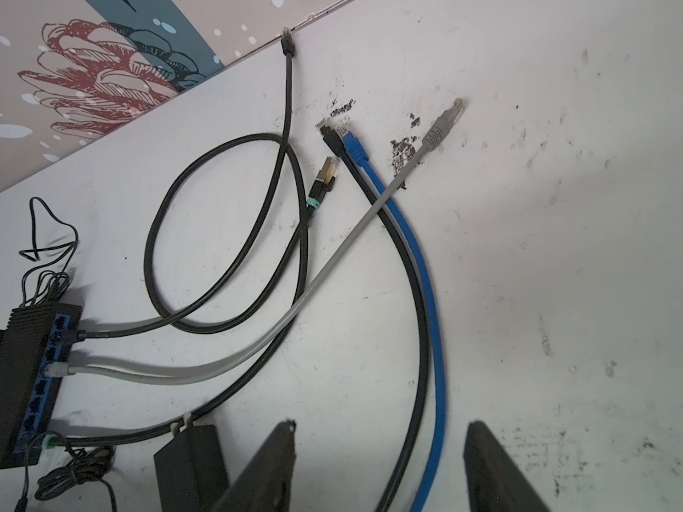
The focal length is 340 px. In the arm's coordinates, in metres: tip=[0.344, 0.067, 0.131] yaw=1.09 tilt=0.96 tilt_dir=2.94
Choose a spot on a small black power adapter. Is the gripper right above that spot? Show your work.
Small black power adapter: pixel (190, 463)
Where the gripper would land: (452, 423)
Error right in the picture ≈ -0.173 m
Error up in the picture ≈ -0.023 m
Picture right, in the arm's axes = (cos(yaw), sin(yaw)) = (cos(1.09), sin(1.09)) = (0.462, 0.887)
Picture up, in the arm's axes = (-sin(yaw), cos(yaw)) = (-0.887, 0.462)
Move = error right · picture right + error up · picture up = -0.173 · (0.462, 0.887) + (-0.023) · (-0.887, 0.462) = (-0.060, -0.164) m
Target = tip + move = (0.344, 0.067) + (-0.060, -0.164) = (0.284, -0.097) m
Length of the move = √((-0.060)² + (-0.164)²) = 0.175 m
Lined up (within 0.02 m)? 0.175 ≥ 0.02, so no
